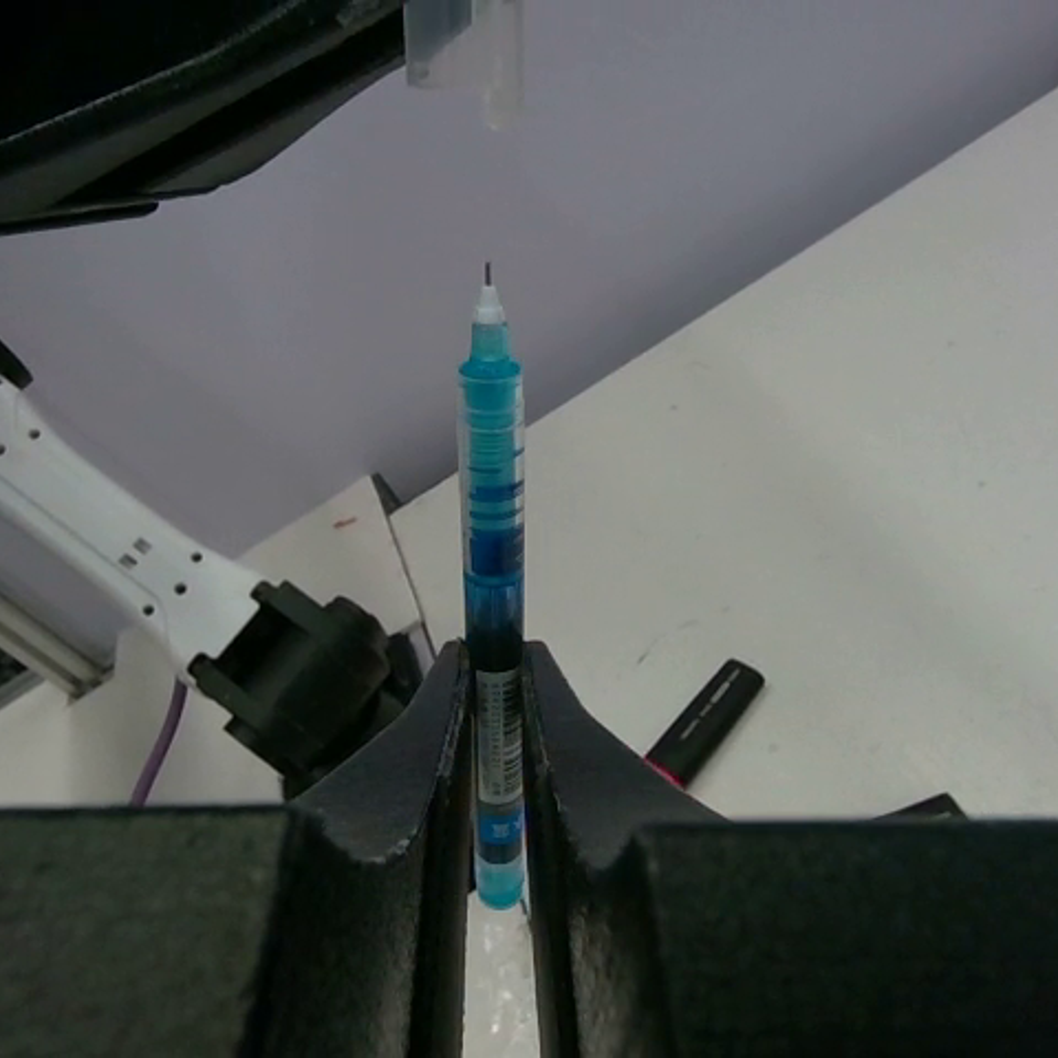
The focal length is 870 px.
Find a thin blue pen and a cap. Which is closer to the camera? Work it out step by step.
Thin blue pen: pixel (490, 497), depth ≈ 12.6 cm
Cap: pixel (457, 45), depth ≈ 9.6 cm
Depths: 9.6 < 12.6
Closer to the camera: cap
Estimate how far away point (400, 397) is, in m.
0.708
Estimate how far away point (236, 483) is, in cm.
70.8
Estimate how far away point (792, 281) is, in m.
0.669
